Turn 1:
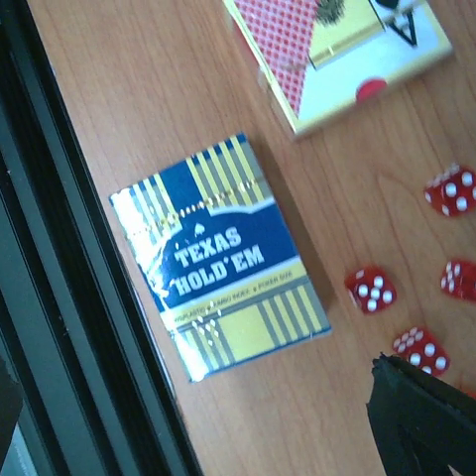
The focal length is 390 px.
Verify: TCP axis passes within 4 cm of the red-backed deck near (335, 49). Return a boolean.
False
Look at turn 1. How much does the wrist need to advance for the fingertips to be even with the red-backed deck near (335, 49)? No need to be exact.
Around 10 cm.
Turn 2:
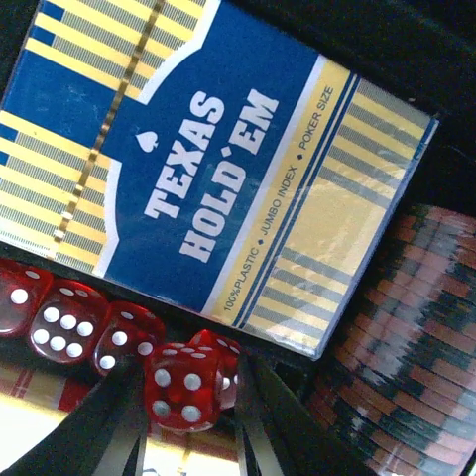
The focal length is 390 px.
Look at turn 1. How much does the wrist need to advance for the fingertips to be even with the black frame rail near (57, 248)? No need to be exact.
Around 11 cm.
